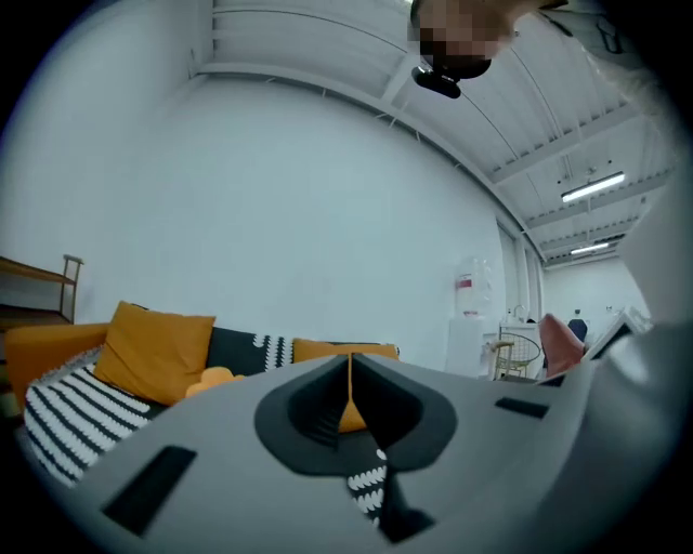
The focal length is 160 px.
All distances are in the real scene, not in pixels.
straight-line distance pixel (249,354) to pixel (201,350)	20.8 cm
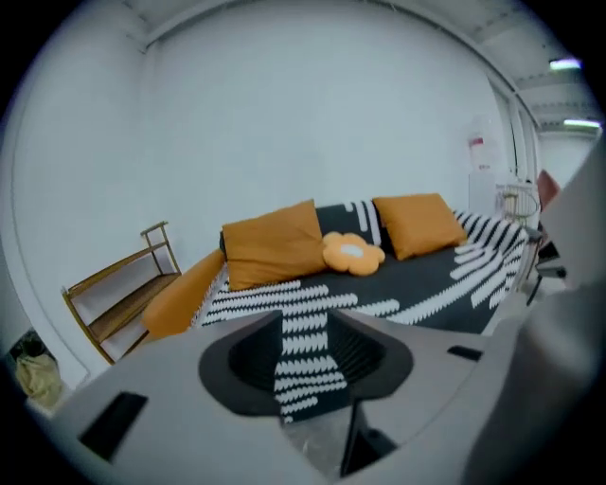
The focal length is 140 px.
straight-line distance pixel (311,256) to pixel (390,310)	39.4 cm
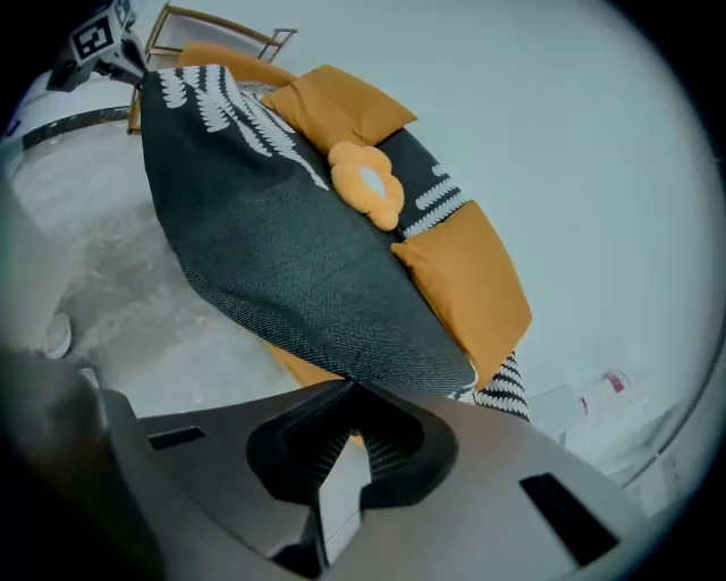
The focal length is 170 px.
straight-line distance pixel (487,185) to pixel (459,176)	10.1 cm
